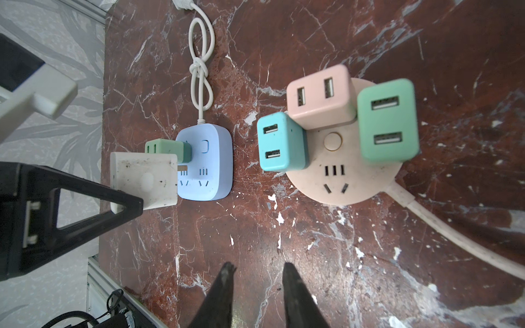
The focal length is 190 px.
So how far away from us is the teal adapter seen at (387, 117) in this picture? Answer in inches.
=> 3.9 in
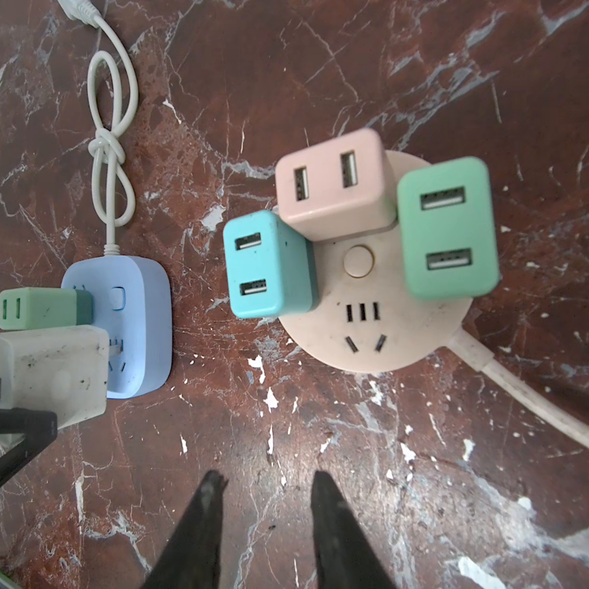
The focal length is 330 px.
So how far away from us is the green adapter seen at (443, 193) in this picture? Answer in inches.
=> 4.2 in
